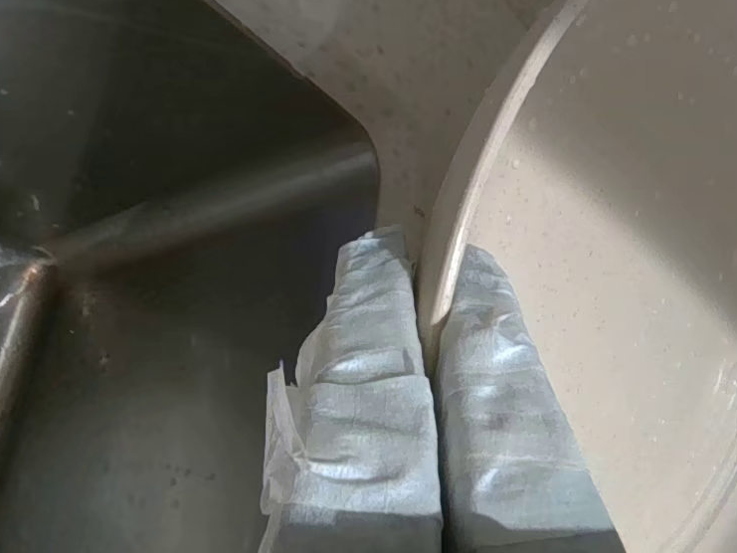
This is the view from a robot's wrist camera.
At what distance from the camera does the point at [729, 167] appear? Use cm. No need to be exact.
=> The depth is 19 cm.
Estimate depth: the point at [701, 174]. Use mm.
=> Roughly 184 mm.
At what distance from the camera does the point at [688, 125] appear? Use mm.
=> 172 mm or so.
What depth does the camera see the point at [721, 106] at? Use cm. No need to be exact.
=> Roughly 17 cm from the viewpoint.
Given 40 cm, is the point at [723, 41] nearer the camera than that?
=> yes
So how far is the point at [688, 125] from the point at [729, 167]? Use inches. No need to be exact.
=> Around 1 in, point to point.
